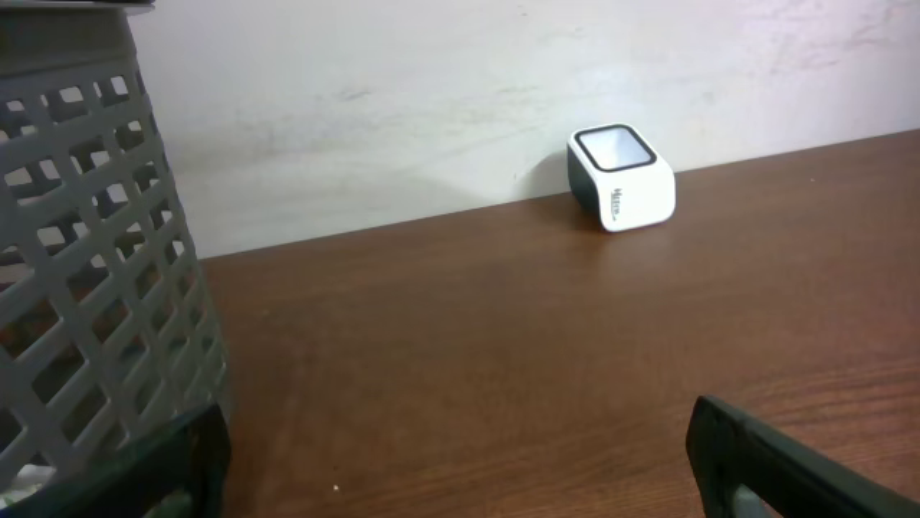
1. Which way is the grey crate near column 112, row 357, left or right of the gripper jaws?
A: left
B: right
A
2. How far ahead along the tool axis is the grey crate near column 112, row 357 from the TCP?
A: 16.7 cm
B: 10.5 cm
B
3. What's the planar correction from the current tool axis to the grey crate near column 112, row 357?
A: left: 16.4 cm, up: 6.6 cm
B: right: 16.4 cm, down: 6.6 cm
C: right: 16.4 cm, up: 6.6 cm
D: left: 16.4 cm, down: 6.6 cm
D
